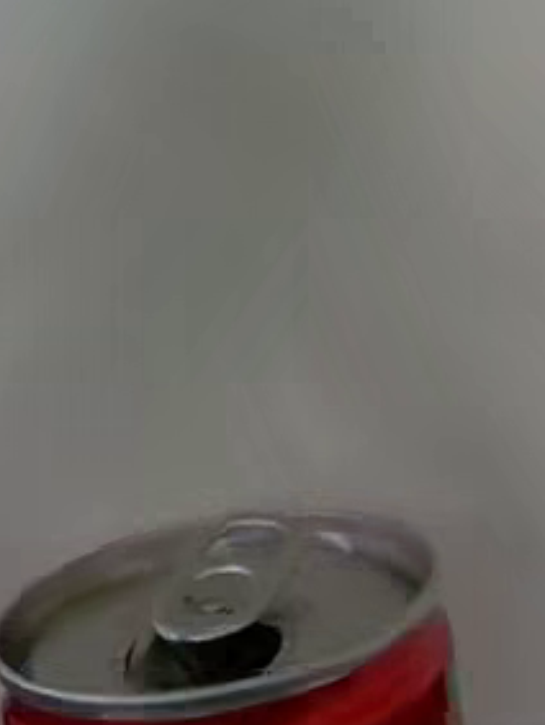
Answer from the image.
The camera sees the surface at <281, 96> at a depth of 138 millimetres.
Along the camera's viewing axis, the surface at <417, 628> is 104 millimetres out.
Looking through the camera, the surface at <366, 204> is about 142 millimetres away.
